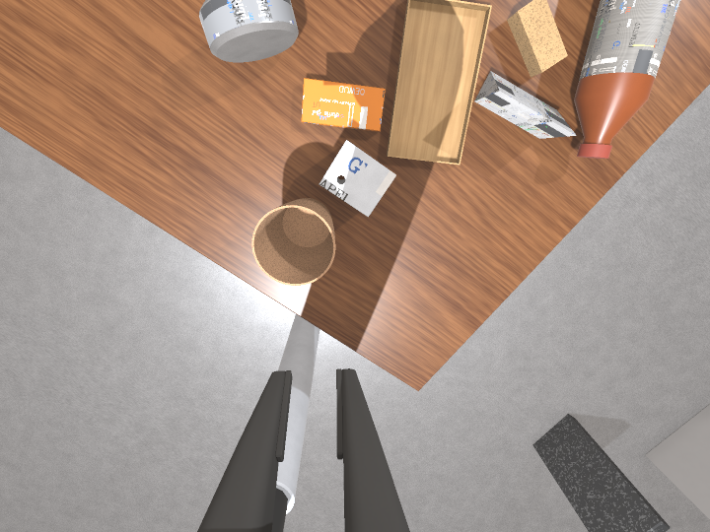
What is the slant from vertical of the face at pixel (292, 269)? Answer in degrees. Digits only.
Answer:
3
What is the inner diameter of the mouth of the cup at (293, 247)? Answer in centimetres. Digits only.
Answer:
7.3
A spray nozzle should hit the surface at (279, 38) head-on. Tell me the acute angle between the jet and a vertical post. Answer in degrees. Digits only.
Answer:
90
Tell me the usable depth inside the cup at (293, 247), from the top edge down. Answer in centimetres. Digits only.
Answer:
10.8
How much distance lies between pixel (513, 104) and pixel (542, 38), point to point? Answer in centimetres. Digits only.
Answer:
8.0
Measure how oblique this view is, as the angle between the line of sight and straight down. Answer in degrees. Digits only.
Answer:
18
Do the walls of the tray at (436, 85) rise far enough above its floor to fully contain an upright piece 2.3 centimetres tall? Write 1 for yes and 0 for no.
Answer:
0
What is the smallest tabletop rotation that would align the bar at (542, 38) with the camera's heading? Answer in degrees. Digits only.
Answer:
28
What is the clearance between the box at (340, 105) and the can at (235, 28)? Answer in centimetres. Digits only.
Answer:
3.0
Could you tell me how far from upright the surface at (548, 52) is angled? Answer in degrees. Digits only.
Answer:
90
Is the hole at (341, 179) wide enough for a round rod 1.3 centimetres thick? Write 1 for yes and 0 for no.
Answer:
0
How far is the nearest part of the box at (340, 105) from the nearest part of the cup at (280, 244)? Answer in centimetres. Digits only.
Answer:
8.3
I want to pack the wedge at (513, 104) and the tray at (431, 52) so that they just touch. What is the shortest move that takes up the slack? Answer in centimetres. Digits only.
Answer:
0.6
